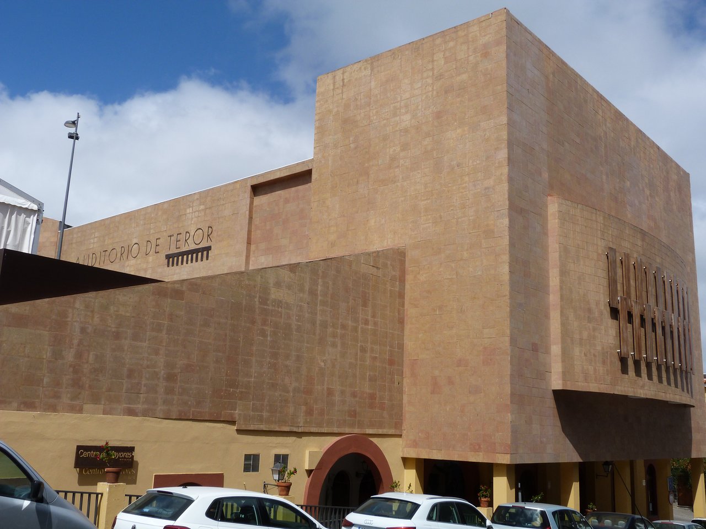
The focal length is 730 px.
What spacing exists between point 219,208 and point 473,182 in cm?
1279

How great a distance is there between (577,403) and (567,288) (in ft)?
12.8

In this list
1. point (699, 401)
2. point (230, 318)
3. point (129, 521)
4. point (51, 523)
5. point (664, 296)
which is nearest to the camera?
point (51, 523)

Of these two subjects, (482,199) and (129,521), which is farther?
(482,199)

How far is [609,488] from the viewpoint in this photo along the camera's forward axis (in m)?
32.9

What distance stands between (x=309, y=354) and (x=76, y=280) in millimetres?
6902

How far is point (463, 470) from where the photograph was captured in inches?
1152

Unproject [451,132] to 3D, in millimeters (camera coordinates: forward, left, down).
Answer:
(23500, -3181, -4268)

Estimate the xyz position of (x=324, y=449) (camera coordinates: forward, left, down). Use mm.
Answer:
(20516, 801, 5219)

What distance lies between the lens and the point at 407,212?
24.0 metres

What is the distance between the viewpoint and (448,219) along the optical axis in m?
23.0

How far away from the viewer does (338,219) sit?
25688 millimetres

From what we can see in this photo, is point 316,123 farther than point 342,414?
Yes

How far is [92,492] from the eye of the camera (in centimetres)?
1412

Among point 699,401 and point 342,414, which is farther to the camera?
point 699,401

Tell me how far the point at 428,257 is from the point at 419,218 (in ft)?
4.41

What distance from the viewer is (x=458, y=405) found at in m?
21.7

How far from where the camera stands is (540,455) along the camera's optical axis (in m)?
21.7

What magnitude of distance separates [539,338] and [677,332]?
26.3 feet

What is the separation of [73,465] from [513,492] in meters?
12.7

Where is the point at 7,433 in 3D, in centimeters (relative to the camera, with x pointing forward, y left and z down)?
(1359, 645, 317)

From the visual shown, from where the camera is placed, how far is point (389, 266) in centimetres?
2342

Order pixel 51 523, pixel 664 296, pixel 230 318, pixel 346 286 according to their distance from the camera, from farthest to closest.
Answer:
pixel 664 296 > pixel 346 286 > pixel 230 318 > pixel 51 523
